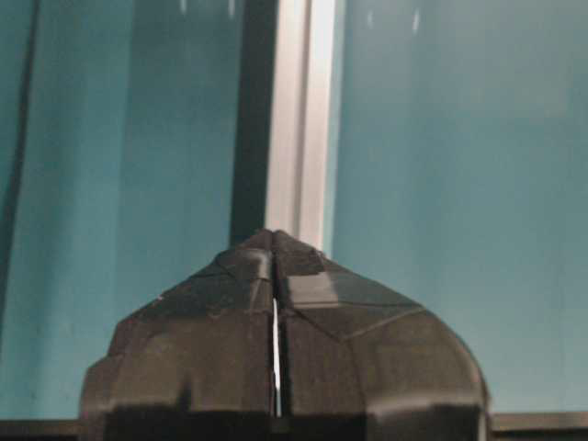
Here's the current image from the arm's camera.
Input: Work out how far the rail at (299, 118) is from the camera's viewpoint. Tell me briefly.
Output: The rail at (299, 118) is at a depth of 32 centimeters.
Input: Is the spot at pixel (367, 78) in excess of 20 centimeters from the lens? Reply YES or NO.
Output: YES
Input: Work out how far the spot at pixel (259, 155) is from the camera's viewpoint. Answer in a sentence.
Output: The camera is separated from the spot at pixel (259, 155) by 37 centimeters.
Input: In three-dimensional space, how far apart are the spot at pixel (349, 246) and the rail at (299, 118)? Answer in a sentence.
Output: Measured in 3D, the distance from the spot at pixel (349, 246) to the rail at (299, 118) is 9 centimeters.
